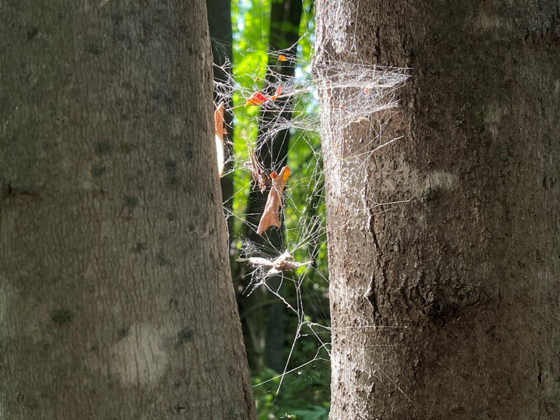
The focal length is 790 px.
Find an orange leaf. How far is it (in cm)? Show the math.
Pixel: (273, 202)
Edges: (261, 234), (286, 165)
Size in the image = sqrt((286 - 261)**2 + (234 - 165)**2) = 73 px
Actual size ~ 5.8 cm
Depth = focal length * actual size / size in the image = 790 * 5.8 / 73 = 62.8 cm
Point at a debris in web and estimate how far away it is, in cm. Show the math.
Pixel: (275, 263)
Edges: (237, 260), (310, 264)
Size in the image = sqrt((310 - 237)**2 + (264 - 260)**2) = 73 px
Actual size ~ 5.9 cm
Depth = focal length * actual size / size in the image = 790 * 5.9 / 73 = 63.8 cm
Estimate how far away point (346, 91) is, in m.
0.543
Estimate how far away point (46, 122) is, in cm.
40.3
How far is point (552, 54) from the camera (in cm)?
51.2
